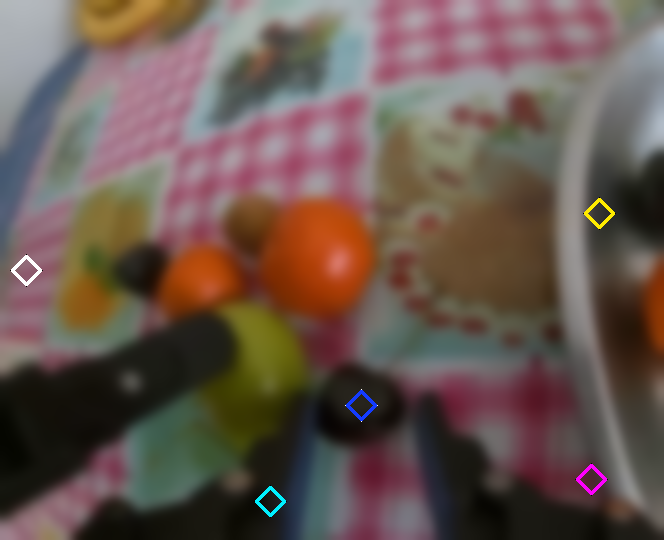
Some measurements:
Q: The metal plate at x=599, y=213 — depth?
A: 9.8 centimeters.
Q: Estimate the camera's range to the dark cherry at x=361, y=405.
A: 11.6 centimeters.
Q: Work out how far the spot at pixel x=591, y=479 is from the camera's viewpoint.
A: 9.3 centimeters.
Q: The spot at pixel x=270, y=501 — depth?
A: 7.1 centimeters.
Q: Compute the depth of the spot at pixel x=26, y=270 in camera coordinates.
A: 30.2 centimeters.
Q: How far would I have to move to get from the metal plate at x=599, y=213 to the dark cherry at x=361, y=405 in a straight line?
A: 8.9 centimeters.
